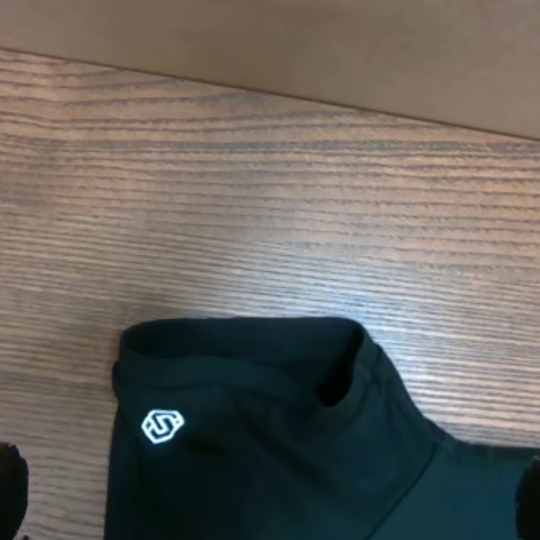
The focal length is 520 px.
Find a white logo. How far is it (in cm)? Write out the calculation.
Pixel: (162, 423)
Edge pixels: (147, 437), (175, 410)
Apparent span = √((175 - 147)² + (437 - 410)²) = 39 px
Actual span ≈ 1.8 cm
Distance = focal length · actual span / apparent span = 520 · 1.8 / 39 = 24.0 cm
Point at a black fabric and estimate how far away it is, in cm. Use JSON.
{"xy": [308, 481], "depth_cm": 25.1}
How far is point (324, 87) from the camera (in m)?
0.266
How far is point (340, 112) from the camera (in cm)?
28.6
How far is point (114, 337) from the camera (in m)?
0.257
